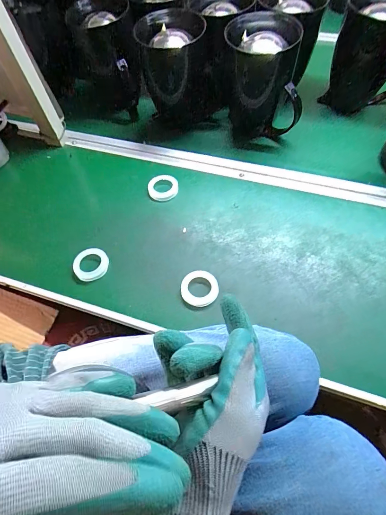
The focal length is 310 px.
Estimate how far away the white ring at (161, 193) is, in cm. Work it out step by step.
Edges: (147, 188), (178, 188)
Real span ≈ 6.1 cm
Apparent span = 178 - 147 = 31 px
Distance = focal length · real span / apparent span = 310 · 6.1 / 31 = 61.0 cm
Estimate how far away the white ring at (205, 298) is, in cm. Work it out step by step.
Edges: (180, 289), (219, 289)
Real span ≈ 6.2 cm
Apparent span = 219 - 180 = 39 px
Distance = focal length · real span / apparent span = 310 · 6.2 / 39 = 49.3 cm
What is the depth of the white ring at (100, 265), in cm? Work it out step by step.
Edges: (72, 265), (109, 265)
Real span ≈ 6.1 cm
Apparent span = 109 - 72 = 37 px
Distance = focal length · real span / apparent span = 310 · 6.1 / 37 = 51.1 cm
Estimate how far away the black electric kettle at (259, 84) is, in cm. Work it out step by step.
Edges: (264, 11), (268, 138)
Real span ≈ 25.0 cm
Apparent span = √((268 - 264)² + (138 - 11)²) = 127 px
Distance = focal length · real span / apparent span = 310 · 25.0 / 127 = 61.0 cm
